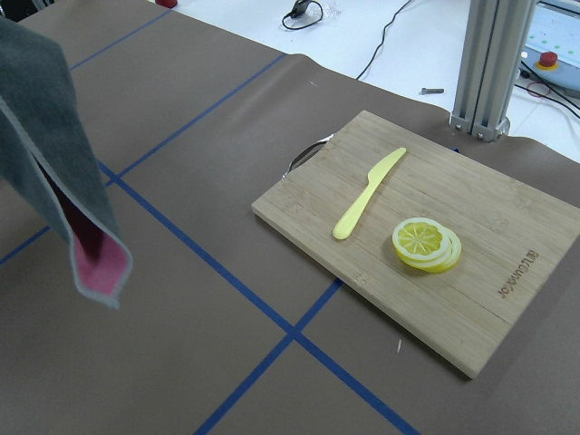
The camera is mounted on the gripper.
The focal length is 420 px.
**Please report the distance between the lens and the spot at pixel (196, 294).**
Approximately 507 millimeters.

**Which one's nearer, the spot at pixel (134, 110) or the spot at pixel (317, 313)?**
The closer one is the spot at pixel (317, 313).

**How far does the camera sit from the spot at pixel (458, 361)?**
About 397 millimeters.

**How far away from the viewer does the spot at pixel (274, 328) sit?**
Somewhere near 464 millimeters.

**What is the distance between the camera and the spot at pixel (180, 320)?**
It's about 489 millimeters away.

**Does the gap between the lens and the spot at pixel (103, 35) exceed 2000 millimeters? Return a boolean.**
false

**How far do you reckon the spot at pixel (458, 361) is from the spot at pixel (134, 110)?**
It comes to 674 millimeters.

